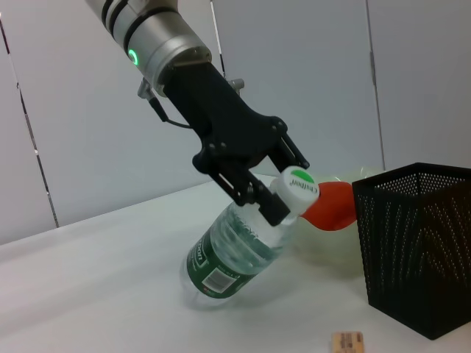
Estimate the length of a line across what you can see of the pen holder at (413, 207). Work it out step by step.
Actual size ≈ 13.5 cm
Edge pixels: (412, 165), (412, 329)
Size in pixels = 329 - 165 = 164 px
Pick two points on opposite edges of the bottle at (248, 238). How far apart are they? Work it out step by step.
Actual size ≈ 5.6 cm
Edge pixels: (223, 211), (270, 262)
Size in pixels = √((270 - 223)² + (262 - 211)²) = 69 px
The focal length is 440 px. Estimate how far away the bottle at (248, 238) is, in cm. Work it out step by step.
Distance from the camera = focal length · actual size / size in pixels = 440 · 5.6 / 69 = 35.7 cm
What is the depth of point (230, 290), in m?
0.378
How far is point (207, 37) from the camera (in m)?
0.947
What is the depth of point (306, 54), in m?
0.751
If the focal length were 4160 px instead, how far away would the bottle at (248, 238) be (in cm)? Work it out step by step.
Distance from the camera = focal length · actual size / size in pixels = 4160 · 5.6 / 69 = 337.6 cm
